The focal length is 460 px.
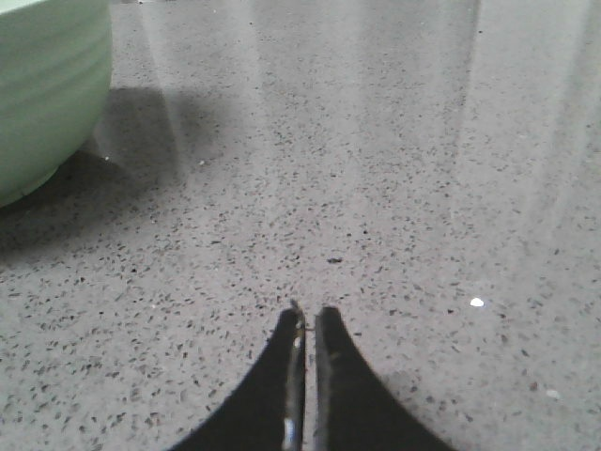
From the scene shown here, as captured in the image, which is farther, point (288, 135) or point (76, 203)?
point (288, 135)

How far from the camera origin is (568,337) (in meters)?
0.155

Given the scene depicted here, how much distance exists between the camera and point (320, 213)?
21.8 cm

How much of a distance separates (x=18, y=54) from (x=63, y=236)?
8.2 cm

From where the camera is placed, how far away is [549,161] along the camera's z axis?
0.242 meters

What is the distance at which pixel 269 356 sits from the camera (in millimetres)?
89

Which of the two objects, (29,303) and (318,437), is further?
(29,303)

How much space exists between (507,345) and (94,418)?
13.4 cm

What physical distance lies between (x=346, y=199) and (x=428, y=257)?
5.3 centimetres

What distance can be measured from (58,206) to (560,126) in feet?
0.920

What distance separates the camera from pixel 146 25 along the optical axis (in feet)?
1.669

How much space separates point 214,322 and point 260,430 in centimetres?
10.7

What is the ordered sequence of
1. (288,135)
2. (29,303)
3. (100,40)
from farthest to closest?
1. (288,135)
2. (100,40)
3. (29,303)

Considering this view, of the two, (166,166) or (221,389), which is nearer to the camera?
(221,389)

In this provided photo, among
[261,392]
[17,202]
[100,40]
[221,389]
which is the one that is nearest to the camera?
[261,392]

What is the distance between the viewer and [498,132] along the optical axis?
0.269 metres

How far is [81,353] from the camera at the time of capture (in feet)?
0.532

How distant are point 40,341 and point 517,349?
0.545 feet

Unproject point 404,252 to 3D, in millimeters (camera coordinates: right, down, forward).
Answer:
(42, 15, 193)

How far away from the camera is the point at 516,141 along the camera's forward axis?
0.260 meters

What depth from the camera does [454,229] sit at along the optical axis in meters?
0.203

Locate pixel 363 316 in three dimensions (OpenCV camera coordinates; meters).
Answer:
(0.022, 0.037, 0.167)

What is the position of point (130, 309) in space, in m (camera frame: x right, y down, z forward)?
(-0.067, 0.036, 0.177)
